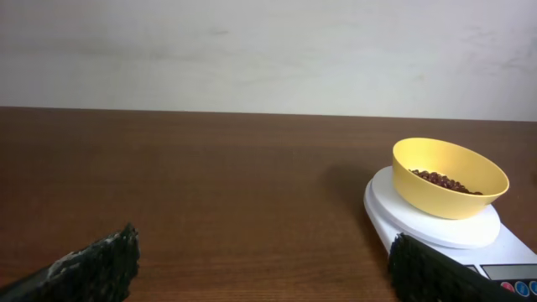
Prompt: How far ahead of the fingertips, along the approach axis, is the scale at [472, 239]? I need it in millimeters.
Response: 144 mm

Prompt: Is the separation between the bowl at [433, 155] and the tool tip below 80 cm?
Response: yes

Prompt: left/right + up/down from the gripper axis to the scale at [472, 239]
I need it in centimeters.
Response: right by 22 cm / down by 14 cm

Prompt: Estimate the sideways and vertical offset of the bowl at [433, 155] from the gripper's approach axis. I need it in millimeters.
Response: right by 221 mm / down by 93 mm

